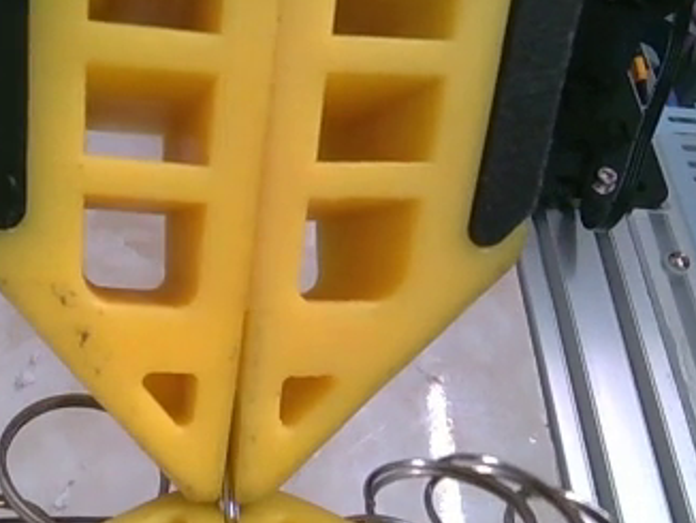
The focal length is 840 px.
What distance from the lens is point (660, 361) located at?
395 millimetres

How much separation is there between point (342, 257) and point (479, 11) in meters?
0.03

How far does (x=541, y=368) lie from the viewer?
0.38 metres

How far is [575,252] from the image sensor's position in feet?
1.37

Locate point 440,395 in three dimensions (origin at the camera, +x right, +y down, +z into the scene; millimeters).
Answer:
(37, 56, 361)

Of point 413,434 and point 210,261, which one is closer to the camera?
point 210,261

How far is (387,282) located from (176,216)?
2.2cm

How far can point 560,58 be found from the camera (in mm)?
78

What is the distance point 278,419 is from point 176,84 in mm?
34

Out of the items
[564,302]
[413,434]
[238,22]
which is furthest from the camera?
[564,302]

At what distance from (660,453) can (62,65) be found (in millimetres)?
353

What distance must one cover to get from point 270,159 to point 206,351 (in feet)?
0.06

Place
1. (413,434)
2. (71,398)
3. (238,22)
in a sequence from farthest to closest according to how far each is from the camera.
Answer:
(413,434), (71,398), (238,22)

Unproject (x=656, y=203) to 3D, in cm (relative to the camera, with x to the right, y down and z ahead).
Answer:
(15.1, -2.9, 43.9)

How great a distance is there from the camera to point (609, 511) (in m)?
0.35

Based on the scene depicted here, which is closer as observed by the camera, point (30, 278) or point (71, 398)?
point (30, 278)

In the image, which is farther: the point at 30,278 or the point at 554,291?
the point at 554,291

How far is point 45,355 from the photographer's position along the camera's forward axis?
33.1 centimetres

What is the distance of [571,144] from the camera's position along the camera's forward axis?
0.43m

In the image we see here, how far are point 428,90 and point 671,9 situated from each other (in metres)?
0.35

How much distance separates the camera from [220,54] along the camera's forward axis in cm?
6.9

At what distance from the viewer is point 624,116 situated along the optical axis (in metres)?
0.44

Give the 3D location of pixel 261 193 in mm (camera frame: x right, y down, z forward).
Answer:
(-8, -6, 75)
